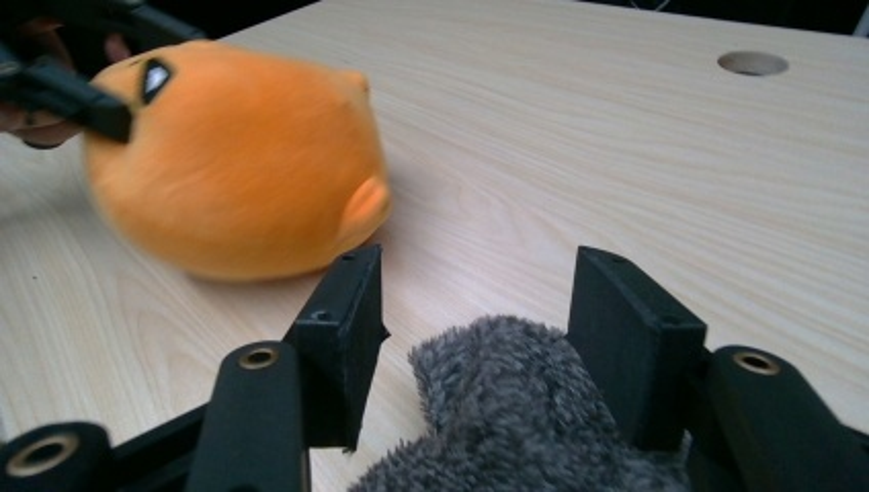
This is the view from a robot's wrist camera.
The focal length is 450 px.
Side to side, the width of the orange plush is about 133 millimetres.
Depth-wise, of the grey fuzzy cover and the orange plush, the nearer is the grey fuzzy cover.
